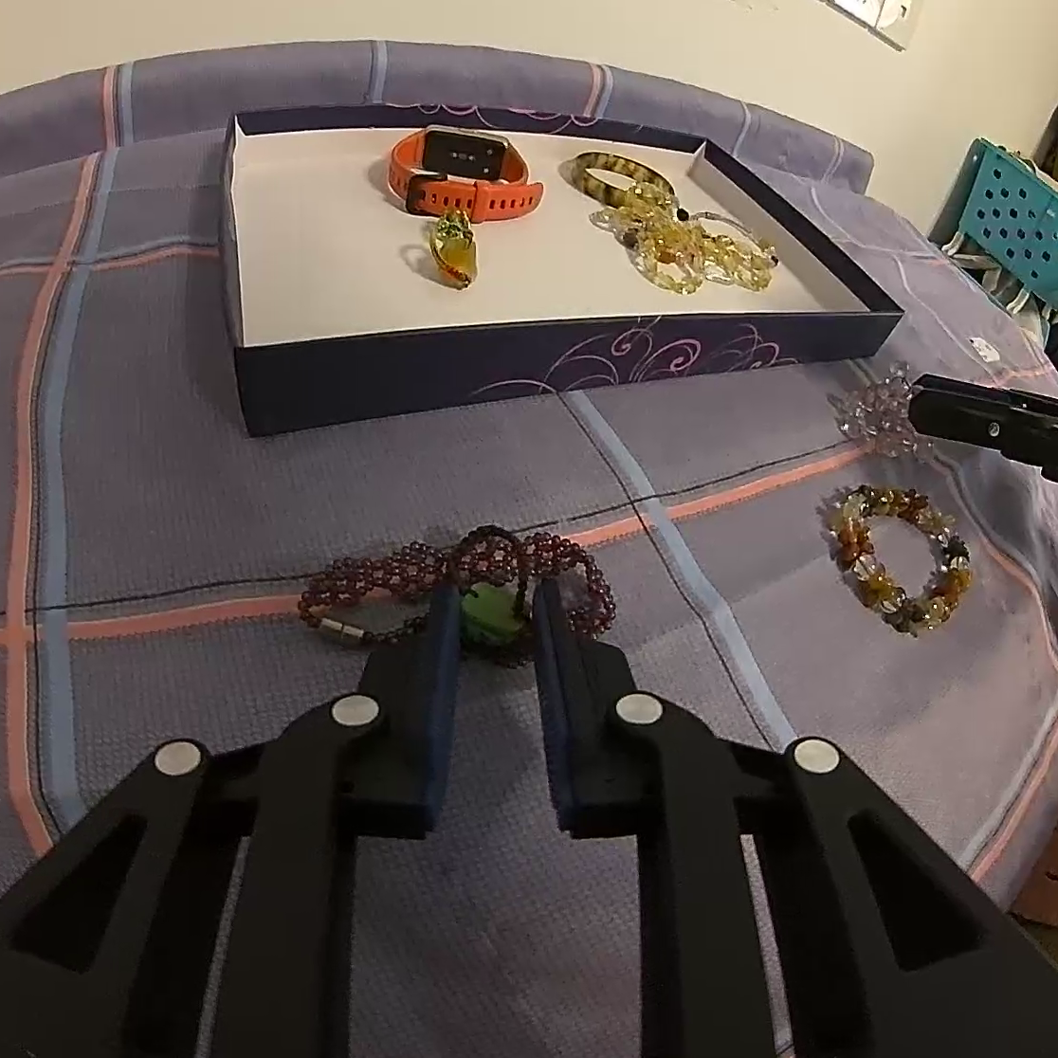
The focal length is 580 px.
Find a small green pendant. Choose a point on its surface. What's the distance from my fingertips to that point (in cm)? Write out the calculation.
Where the fingertips would meet: pixel (489, 604), depth ≈ 13.1 cm
Small green pendant: pixel (488, 621), depth ≈ 12.4 cm
Forward = object depth − fingertip depth = 12.4 − 13.1 = -0.7 cm
Right of the fingertips ≈ 0.0 cm
Down from the fingertips ≈ 0.2 cm
Total distance = √(forward² + right² + down²) = √((-0.7)² + 0.0² + 0.2²) = 0.7 cm
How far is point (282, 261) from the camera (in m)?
0.199
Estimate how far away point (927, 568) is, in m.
0.171
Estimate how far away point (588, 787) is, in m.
0.067
